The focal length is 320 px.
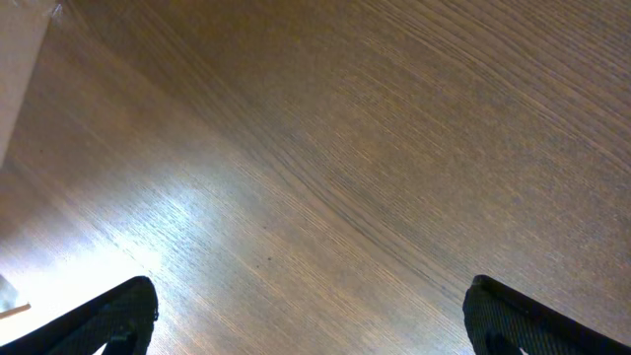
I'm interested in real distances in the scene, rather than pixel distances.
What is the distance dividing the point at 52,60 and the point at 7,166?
0.17 m

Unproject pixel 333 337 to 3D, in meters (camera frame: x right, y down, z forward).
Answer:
(0.017, 0.161, 0.322)

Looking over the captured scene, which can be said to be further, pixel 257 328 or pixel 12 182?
pixel 12 182

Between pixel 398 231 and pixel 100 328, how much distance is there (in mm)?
251

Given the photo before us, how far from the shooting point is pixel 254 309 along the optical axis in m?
0.34

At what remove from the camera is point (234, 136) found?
323 millimetres

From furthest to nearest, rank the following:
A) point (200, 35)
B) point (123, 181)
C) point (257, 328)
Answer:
point (123, 181), point (257, 328), point (200, 35)

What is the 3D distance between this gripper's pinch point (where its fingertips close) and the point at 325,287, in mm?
234

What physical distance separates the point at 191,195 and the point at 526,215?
319 millimetres

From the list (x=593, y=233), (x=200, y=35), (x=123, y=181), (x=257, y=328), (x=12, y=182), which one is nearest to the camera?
(x=593, y=233)

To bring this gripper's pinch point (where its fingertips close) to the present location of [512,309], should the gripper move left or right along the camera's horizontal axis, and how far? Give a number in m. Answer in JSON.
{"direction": "right", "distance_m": 0.046}

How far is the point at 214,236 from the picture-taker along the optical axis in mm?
346

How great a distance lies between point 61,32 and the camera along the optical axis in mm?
367

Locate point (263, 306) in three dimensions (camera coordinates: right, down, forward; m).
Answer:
(-0.057, 0.136, 0.340)

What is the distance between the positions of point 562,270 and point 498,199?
0.08m

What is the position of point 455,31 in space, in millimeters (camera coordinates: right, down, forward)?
(112, -119, 255)

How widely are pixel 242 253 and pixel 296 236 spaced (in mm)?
66

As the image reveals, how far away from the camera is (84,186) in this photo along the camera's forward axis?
390 millimetres

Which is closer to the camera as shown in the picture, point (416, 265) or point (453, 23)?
point (453, 23)

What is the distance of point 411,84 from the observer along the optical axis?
27.0 centimetres

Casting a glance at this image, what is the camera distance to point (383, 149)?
0.28 m

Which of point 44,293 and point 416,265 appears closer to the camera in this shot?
point 416,265

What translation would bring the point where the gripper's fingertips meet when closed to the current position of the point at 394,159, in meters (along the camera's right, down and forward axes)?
(0.070, -0.051, 0.187)

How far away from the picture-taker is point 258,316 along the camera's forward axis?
34.4 cm

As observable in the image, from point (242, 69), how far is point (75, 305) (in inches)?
15.32

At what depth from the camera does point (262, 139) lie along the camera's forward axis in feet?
1.03

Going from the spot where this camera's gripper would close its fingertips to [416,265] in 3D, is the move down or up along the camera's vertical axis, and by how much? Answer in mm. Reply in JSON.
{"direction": "down", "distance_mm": 45}
